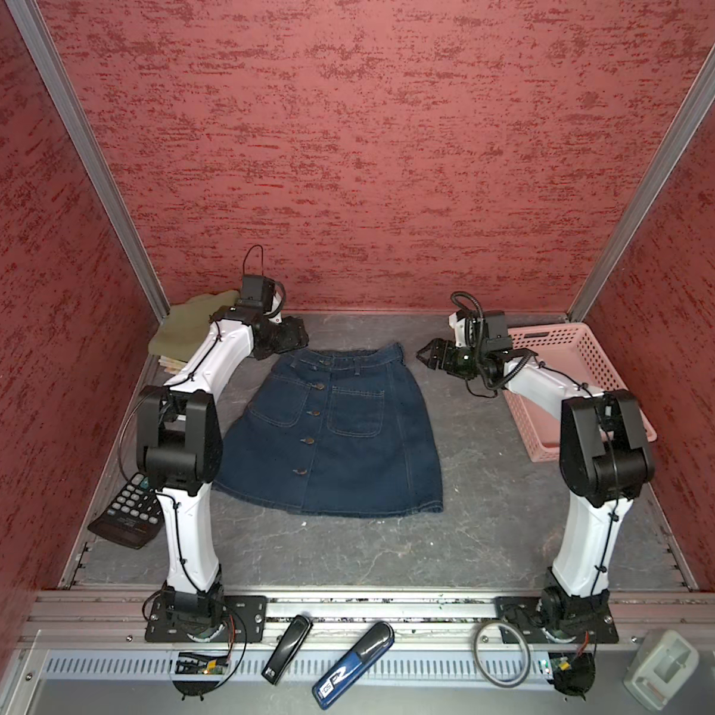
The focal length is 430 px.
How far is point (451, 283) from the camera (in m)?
1.195
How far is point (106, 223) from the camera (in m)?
0.997
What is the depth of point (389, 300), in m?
1.247
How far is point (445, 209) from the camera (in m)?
1.018
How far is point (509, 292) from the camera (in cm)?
121.7
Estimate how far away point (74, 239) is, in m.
0.880
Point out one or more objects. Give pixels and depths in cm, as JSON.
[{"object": "floral pastel skirt", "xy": [165, 360], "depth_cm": 109.4}, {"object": "dark blue skirt", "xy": [343, 431], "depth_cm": 98.6}, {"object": "olive green skirt", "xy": [183, 326], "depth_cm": 115.1}]
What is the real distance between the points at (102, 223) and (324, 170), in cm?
52.1
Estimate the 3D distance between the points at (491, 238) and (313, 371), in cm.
56.0
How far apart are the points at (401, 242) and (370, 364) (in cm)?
31.8
